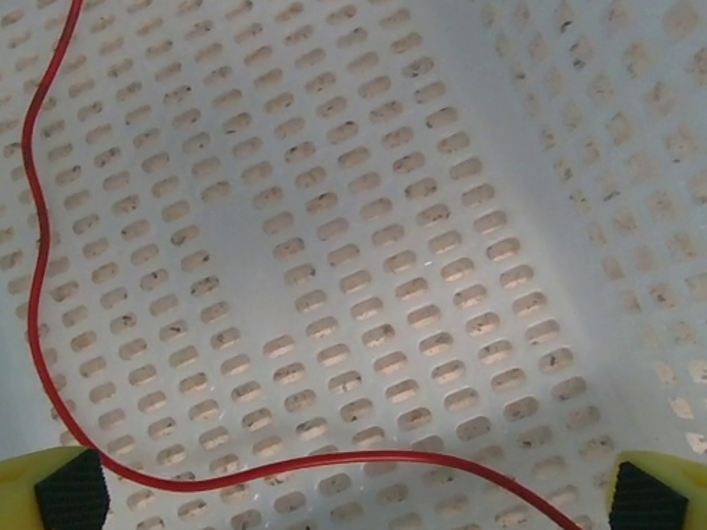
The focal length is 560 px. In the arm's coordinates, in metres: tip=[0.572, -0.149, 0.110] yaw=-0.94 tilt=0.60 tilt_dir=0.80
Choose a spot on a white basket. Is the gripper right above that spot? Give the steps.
White basket: at (576, 144)
Where the gripper would land: (383, 410)
Error right in the picture ≈ 0.054 m
Error up in the picture ≈ 0.076 m
Picture right, in the arm's axes = (cos(yaw), sin(yaw)) = (cos(-0.94), sin(-0.94)) = (0.590, -0.808)
Picture up, in the arm's axes = (-sin(yaw), cos(yaw)) = (0.808, 0.590)
Move = error right × picture right + error up × picture up = 0.054 × (0.590, -0.808) + 0.076 × (0.808, 0.590) = (0.093, 0.001) m
New position = tip + move = (0.572, -0.149) + (0.093, 0.001) = (0.665, -0.148) m
Length of the move = √(0.093² + 0.001²) = 0.093 m
Lined up (within 0.02 m)? 0.093 ≥ 0.02, so no
